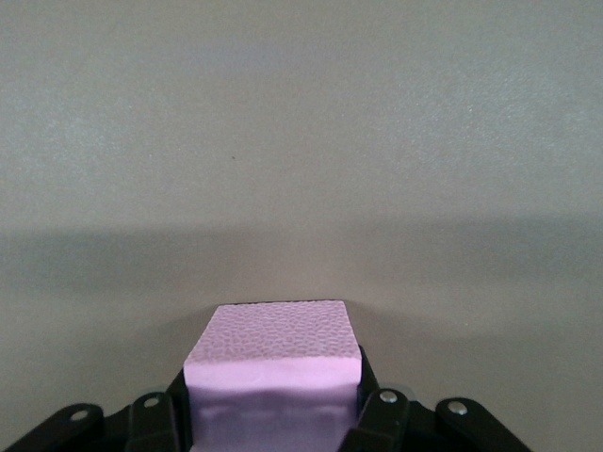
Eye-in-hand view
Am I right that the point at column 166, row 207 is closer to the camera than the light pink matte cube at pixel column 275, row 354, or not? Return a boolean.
false

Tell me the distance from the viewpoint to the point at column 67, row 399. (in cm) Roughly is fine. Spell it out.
nineteen centimetres

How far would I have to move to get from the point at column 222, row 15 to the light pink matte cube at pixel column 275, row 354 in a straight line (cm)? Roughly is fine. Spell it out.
fifteen centimetres

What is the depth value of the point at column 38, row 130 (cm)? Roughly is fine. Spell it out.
seventeen centimetres

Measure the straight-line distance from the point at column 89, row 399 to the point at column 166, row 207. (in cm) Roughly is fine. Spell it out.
eleven centimetres

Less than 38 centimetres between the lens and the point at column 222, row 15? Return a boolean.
true

